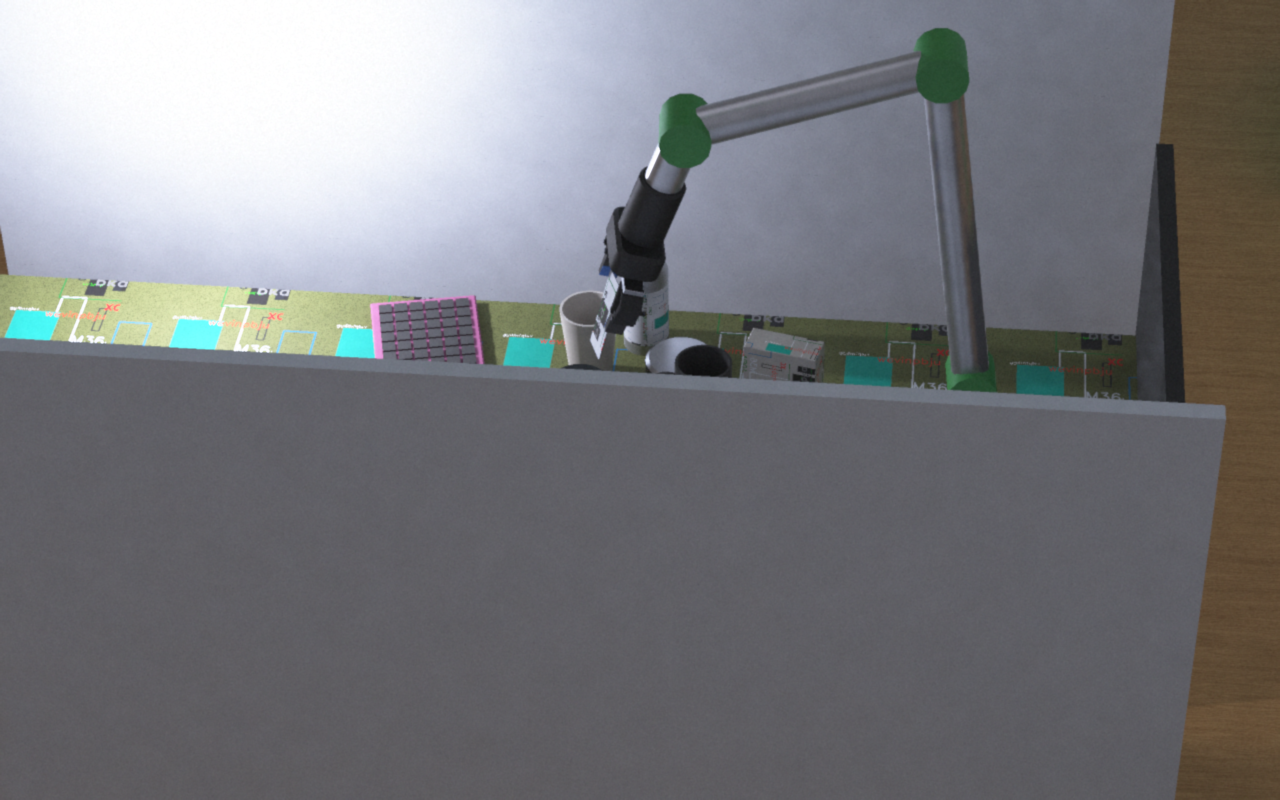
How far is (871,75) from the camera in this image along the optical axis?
3.193 m

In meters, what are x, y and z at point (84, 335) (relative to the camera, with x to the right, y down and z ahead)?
(-0.680, -0.079, 3.865)

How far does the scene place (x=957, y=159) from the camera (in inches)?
128.00

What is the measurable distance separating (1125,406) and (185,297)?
4.798 ft

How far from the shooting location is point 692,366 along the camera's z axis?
3.666 meters

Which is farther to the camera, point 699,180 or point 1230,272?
point 1230,272

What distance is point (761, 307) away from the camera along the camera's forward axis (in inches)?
163.00

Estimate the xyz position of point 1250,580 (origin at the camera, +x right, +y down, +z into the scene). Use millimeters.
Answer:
(921, 272, 4762)

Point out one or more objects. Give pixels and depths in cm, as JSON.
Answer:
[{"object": "card", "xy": [604, 314], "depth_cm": 341.8}]

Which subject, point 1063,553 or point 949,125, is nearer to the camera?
point 1063,553

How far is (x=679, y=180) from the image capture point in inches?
128.47

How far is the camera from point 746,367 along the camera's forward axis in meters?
3.581

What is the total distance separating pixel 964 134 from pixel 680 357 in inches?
21.30

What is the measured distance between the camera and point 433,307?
3872 millimetres

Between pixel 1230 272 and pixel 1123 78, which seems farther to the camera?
pixel 1230 272

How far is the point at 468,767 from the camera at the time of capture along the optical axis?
10.640ft

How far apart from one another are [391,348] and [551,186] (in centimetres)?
37.2

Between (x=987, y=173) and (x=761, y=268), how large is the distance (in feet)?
1.078
